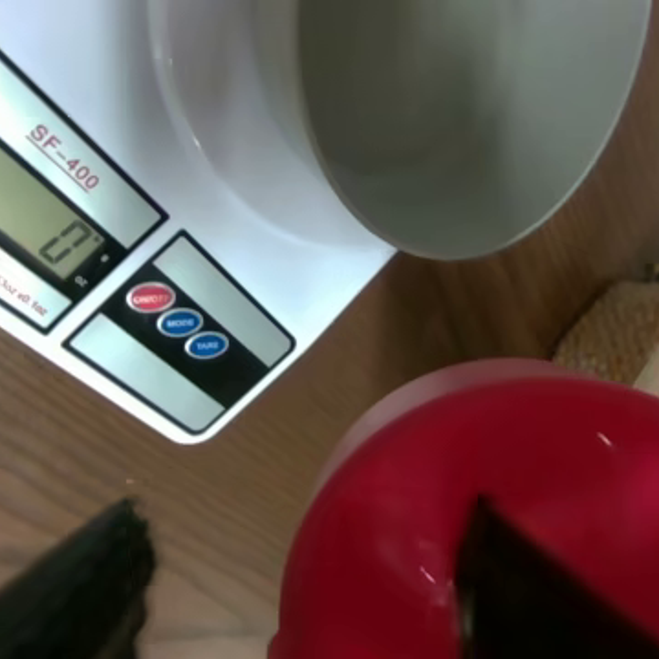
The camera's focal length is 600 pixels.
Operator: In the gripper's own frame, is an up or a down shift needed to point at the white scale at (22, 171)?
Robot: up
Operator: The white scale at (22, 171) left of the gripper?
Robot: yes
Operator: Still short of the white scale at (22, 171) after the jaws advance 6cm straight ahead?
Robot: yes
